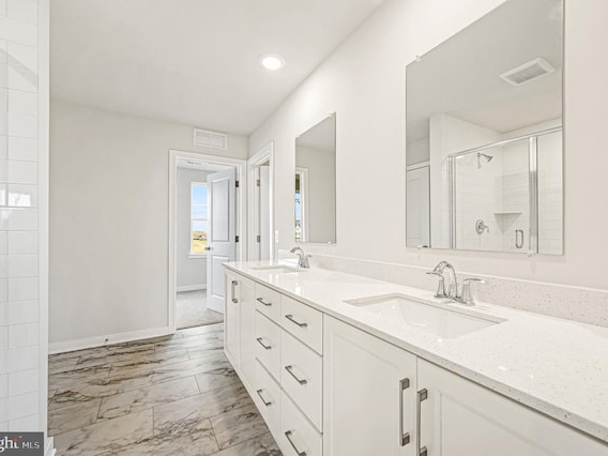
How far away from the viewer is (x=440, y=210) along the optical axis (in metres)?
1.36

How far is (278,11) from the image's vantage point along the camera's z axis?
1786 millimetres

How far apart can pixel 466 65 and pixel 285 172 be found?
1.89 m

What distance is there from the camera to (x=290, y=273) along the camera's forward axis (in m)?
2.10

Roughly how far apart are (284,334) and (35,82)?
177 cm

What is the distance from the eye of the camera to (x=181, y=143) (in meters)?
3.57

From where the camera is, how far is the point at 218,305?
425 centimetres

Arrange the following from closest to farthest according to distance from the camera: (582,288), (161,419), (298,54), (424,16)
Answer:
(582,288) < (424,16) < (161,419) < (298,54)

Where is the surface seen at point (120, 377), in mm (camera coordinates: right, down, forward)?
(-1477, 1205, 2446)

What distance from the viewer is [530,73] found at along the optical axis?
104cm

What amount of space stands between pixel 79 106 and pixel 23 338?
8.29ft

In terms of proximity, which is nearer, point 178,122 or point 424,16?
point 424,16

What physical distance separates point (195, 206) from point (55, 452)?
16.4ft

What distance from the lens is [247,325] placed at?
78.8 inches

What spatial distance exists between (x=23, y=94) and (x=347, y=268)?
6.45 feet

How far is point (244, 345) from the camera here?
2.09 metres

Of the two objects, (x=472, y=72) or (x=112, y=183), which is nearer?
(x=472, y=72)

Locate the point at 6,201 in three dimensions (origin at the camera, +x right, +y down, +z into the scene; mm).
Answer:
(-1437, -127, 1485)

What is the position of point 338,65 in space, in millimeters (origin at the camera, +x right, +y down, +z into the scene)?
(250, -1153, 2109)

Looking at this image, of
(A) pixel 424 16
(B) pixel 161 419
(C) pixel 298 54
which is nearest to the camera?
(A) pixel 424 16

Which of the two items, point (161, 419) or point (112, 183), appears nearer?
point (161, 419)

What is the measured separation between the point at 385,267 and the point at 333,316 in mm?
662

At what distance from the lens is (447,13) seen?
4.36 ft
